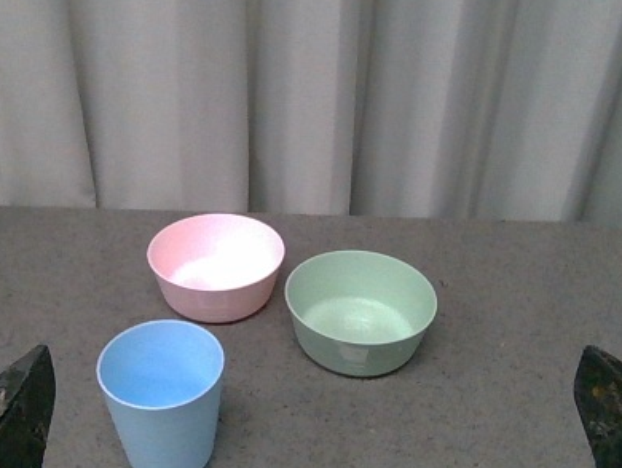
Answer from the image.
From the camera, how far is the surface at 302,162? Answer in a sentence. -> The depth is 68.9 cm.
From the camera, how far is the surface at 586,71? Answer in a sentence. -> The depth is 64.8 cm.
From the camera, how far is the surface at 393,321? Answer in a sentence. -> The depth is 54.6 cm.
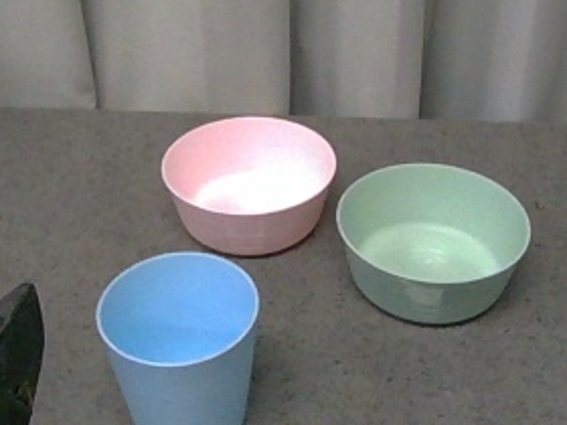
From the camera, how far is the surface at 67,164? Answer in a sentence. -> The depth is 64.5 cm.
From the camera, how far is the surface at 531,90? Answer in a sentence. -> The depth is 69.0 cm.
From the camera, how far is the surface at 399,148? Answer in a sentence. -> The depth is 66.5 cm.
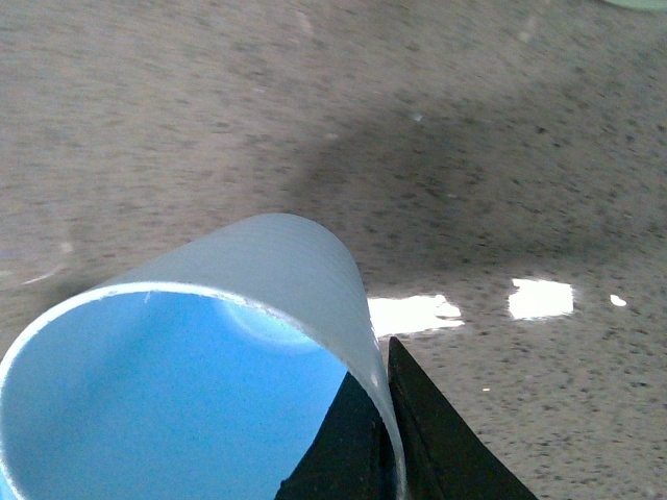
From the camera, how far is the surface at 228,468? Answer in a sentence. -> The depth is 11.3 cm.
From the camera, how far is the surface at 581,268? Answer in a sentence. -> The depth is 17.9 cm.
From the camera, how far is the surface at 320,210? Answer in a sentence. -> The depth is 19.2 cm.
